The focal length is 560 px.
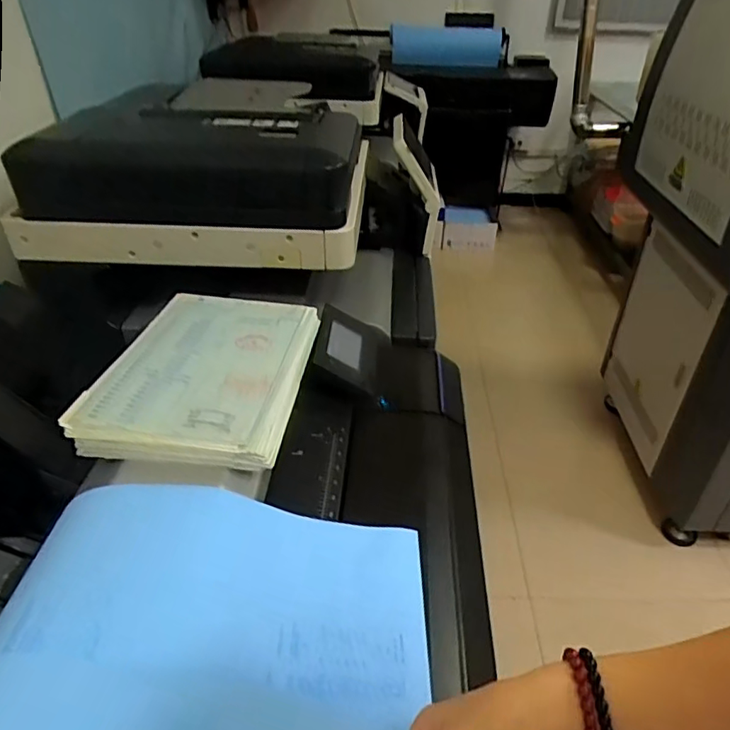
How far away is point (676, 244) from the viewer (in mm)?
1442

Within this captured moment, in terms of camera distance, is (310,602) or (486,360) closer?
(310,602)

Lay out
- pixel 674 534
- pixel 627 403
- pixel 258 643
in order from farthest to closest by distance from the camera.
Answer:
pixel 627 403 > pixel 674 534 > pixel 258 643

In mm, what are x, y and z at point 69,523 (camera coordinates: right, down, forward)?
(-281, 151, 549)

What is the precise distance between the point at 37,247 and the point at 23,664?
793mm

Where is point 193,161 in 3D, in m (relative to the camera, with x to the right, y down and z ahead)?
(-0.293, -0.351, 0.974)

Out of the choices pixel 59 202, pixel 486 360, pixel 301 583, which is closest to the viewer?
pixel 301 583

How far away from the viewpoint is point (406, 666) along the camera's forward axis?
20.19 inches

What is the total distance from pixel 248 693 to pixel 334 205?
75.8 centimetres

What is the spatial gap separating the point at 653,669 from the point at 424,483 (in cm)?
40.0

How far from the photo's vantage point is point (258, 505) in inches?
23.69

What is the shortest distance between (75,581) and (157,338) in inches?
13.53

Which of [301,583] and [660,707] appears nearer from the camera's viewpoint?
[660,707]

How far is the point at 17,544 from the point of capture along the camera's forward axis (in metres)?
0.618

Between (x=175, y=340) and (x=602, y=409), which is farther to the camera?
(x=602, y=409)

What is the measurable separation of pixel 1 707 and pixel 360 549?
318 millimetres

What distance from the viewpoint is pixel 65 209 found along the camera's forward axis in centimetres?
100.2

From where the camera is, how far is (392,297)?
1.202m

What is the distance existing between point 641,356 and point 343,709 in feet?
5.445

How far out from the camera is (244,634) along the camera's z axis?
0.497 meters

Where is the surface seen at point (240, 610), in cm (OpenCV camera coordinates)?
(-11.2, 22.1, 51.1)

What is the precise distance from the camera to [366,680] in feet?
1.633

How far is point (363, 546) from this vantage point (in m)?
0.602
